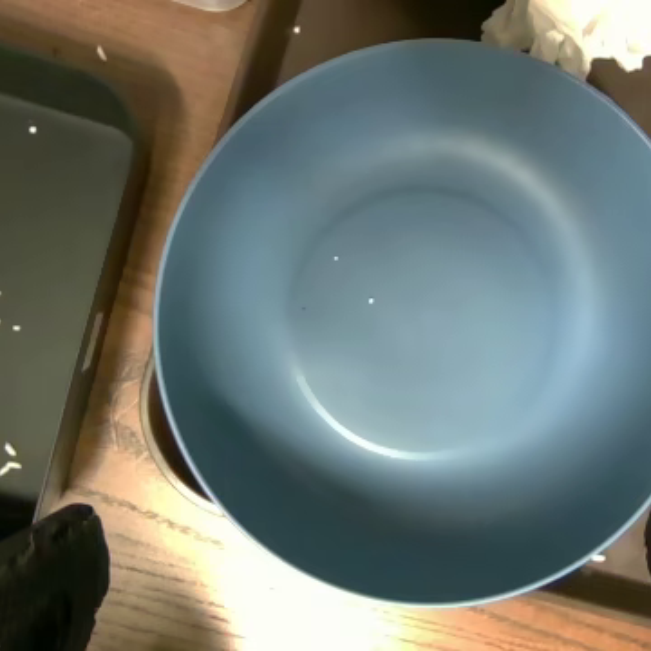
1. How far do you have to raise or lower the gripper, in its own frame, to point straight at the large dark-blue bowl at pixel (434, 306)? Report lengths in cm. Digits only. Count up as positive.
-3.1
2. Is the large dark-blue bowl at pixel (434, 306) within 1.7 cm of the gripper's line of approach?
no
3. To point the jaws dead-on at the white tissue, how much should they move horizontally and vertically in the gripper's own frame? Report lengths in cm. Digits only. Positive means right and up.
8.0, 7.5
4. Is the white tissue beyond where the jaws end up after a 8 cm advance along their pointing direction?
yes
